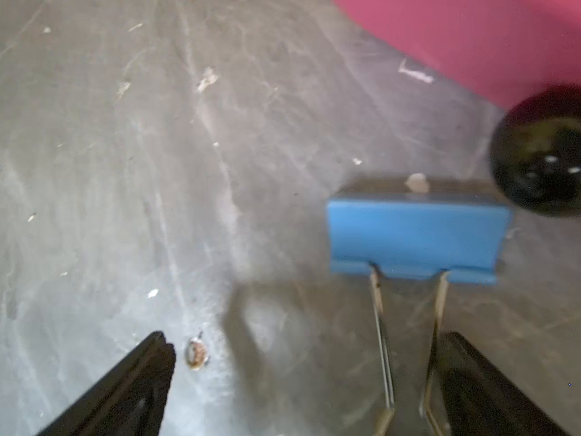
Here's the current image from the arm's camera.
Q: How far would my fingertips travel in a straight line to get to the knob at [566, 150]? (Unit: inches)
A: Around 3.4 in
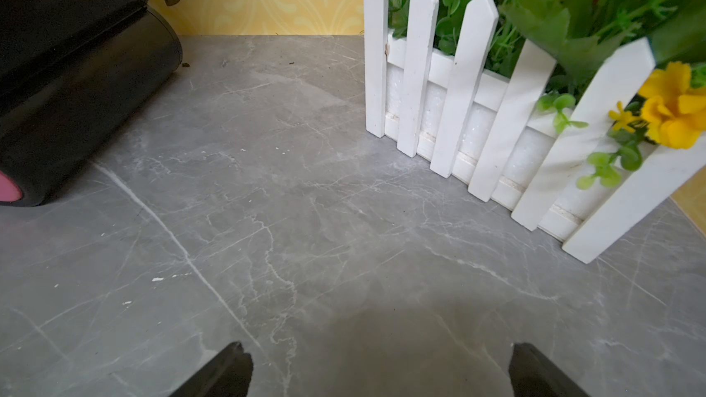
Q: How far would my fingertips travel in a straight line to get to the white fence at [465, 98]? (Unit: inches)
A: Around 6.0 in
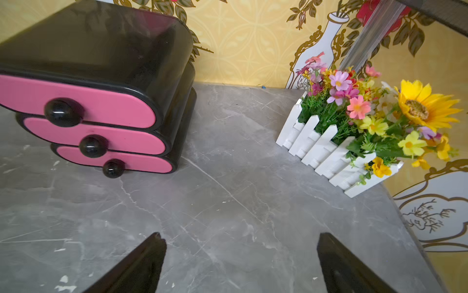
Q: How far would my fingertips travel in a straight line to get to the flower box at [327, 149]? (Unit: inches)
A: Around 11.9 in
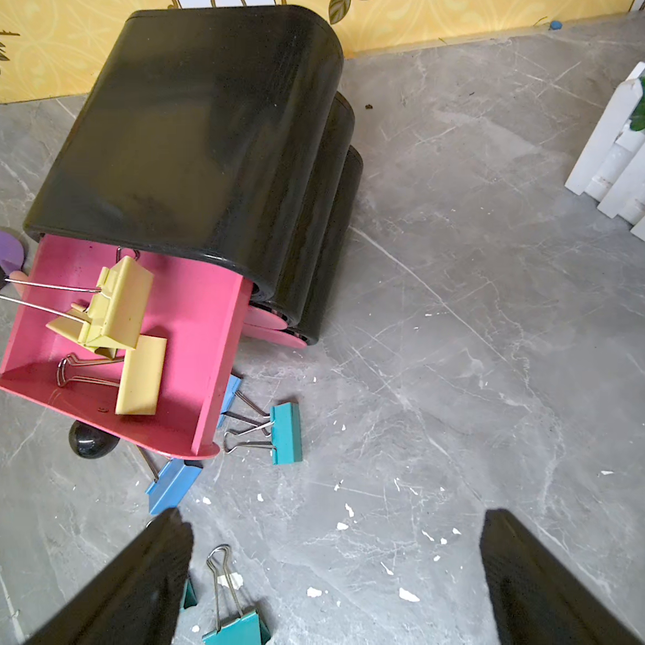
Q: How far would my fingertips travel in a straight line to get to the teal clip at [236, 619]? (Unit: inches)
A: Around 12.1 in
